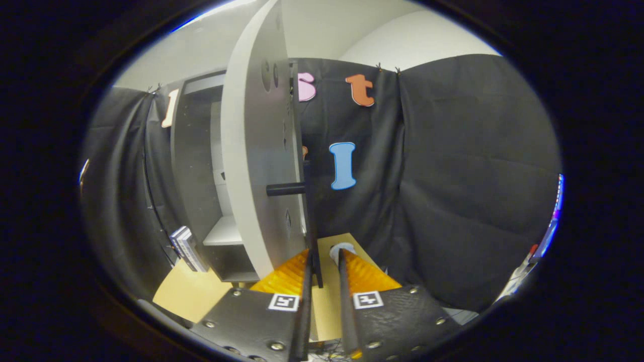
Query: Is it the spot at pixel x=372, y=150 or the spot at pixel x=381, y=225 that's farther from the camera?
Result: spot at pixel x=381, y=225
Query: What's the depth of the spot at pixel x=432, y=283 in this frame, in inches? Just the number.
Result: 27.7
Query: Using depth, how far is the spot at pixel x=432, y=283 from the spot at pixel x=228, y=277, in inches? Just the number.
Result: 44.0
Query: Which sits in front relative to the camera, the spot at pixel x=334, y=107 or the spot at pixel x=228, y=277?
Result: spot at pixel x=228, y=277
Query: How far from the camera would you say the spot at pixel x=453, y=210 is, in inches? Just the number.
Result: 25.1
Query: does the spot at pixel x=372, y=223 sit further than 25 inches away from the lens
True or false?
Result: True
Query: Can you estimate how far the spot at pixel x=381, y=225 is from the spot at pixel x=453, y=210, in inches? Just the number.
Result: 22.7
